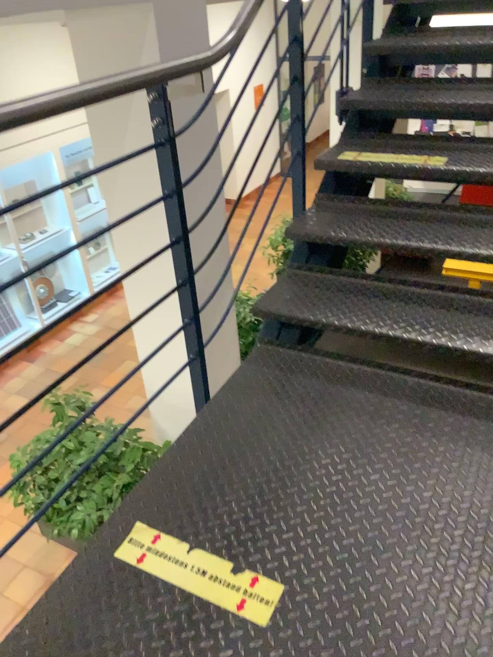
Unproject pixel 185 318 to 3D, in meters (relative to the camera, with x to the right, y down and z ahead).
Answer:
(-0.18, -0.01, 1.65)

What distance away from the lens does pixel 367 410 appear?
5.50 feet

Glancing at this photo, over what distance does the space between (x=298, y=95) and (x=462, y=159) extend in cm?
68

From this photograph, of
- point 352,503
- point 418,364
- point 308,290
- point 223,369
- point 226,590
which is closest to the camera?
point 226,590

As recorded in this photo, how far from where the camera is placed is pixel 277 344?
196cm

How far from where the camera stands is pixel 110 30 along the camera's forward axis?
113 inches

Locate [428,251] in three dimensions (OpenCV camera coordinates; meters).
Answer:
(0.63, -0.24, 1.88)

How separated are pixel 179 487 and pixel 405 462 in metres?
0.61

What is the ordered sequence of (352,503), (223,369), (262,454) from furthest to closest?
(223,369)
(262,454)
(352,503)

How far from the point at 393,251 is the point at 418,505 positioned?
927 mm

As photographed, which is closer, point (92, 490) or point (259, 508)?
point (259, 508)

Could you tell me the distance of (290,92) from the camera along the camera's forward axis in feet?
6.80

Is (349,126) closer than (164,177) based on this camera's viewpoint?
No

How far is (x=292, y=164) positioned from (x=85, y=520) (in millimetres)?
2408

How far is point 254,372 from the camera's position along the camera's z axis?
1.90 metres

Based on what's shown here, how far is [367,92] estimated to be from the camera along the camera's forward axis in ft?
7.70

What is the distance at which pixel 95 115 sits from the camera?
3.06 meters

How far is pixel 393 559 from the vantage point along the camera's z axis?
1.23 meters

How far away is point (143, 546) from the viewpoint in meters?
1.31

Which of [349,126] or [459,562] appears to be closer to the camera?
[459,562]

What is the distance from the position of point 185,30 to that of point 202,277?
1307 mm

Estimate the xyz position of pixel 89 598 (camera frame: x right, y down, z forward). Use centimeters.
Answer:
(-34, 61, 121)

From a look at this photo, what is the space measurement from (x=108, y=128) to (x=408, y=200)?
1.84m
